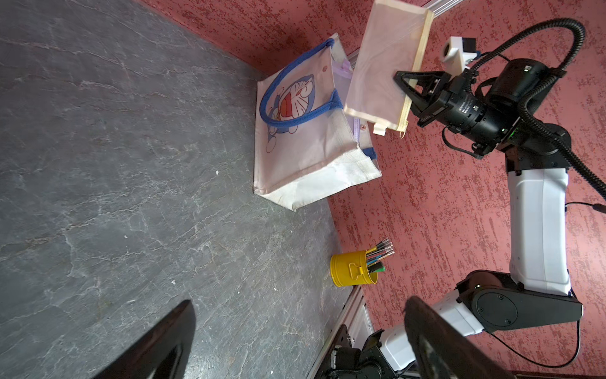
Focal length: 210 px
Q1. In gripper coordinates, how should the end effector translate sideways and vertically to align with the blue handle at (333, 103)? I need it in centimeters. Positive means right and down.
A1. (+6, -4)

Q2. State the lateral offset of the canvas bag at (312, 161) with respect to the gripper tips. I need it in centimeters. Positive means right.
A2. +2

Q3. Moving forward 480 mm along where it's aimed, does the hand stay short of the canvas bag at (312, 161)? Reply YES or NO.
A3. NO

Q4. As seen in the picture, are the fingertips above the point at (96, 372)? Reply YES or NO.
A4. YES

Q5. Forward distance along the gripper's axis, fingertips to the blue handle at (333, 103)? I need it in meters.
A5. 0.33

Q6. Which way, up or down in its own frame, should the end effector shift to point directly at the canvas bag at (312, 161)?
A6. down

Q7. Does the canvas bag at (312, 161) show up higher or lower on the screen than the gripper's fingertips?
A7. higher

